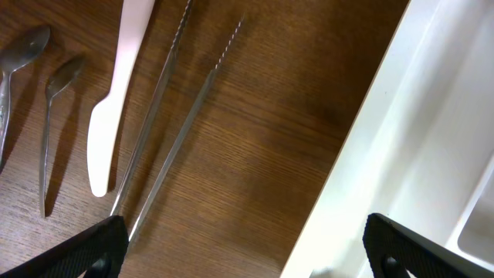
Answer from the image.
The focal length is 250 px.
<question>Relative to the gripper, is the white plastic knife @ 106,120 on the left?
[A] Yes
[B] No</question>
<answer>A</answer>
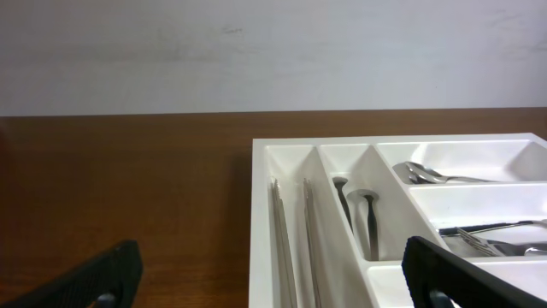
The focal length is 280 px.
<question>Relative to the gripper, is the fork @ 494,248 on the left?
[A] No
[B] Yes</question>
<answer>A</answer>
